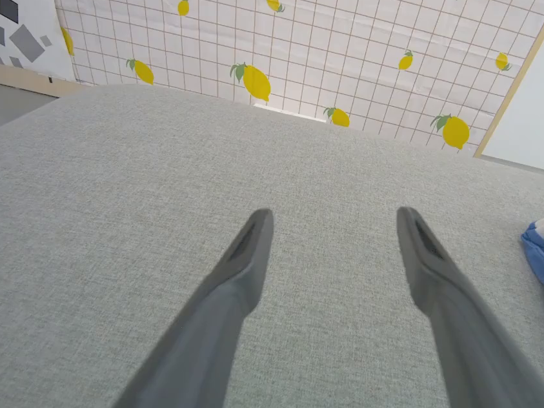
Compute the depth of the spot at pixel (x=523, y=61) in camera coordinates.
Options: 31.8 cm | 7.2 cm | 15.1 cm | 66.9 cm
66.9 cm
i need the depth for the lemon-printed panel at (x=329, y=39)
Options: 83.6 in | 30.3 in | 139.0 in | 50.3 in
30.3 in
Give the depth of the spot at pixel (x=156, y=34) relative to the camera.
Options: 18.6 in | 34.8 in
34.8 in
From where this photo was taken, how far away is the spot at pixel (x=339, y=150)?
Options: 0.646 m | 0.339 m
0.339 m
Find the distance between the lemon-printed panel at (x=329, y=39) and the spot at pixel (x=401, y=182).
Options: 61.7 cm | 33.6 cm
61.7 cm
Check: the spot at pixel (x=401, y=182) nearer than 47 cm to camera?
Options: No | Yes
Yes
